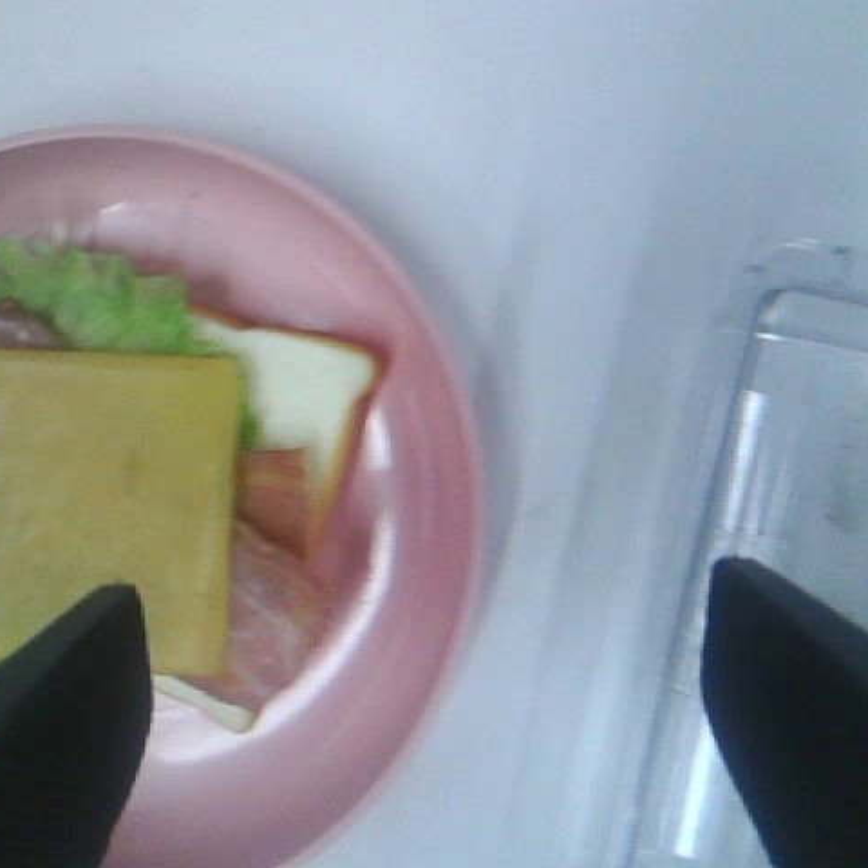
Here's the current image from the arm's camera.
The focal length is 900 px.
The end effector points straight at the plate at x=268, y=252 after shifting 3.7 centimetres to the left and 2.0 centimetres up.
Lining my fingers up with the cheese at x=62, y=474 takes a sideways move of 8.6 centimetres to the left.
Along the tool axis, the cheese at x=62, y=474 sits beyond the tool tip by 11.0 centimetres.
